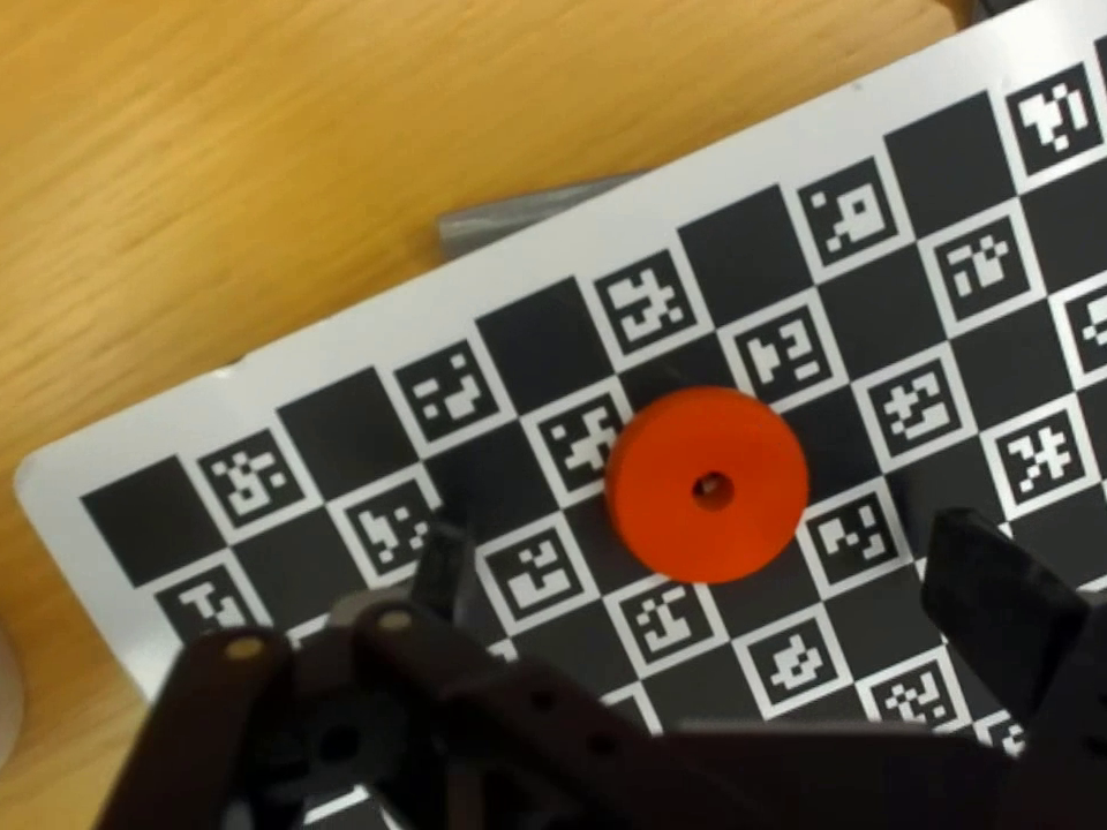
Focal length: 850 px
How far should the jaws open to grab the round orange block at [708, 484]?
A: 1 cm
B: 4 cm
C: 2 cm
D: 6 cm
B

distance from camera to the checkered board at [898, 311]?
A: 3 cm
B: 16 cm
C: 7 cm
B

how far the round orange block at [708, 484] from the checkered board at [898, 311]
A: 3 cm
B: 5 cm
B

